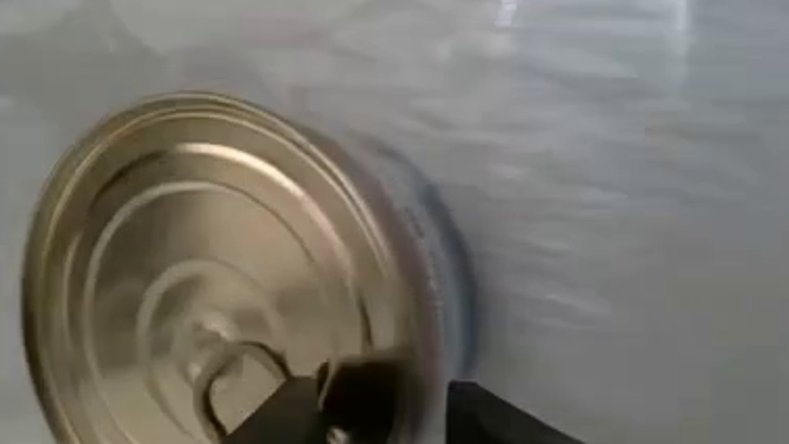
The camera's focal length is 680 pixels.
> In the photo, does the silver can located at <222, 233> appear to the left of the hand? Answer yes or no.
Yes.
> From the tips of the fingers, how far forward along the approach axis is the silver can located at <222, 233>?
About 16 mm.
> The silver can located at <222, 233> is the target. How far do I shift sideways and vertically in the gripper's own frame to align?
Left: 27 mm and up: 24 mm.
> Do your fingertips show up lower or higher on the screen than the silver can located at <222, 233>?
Lower.
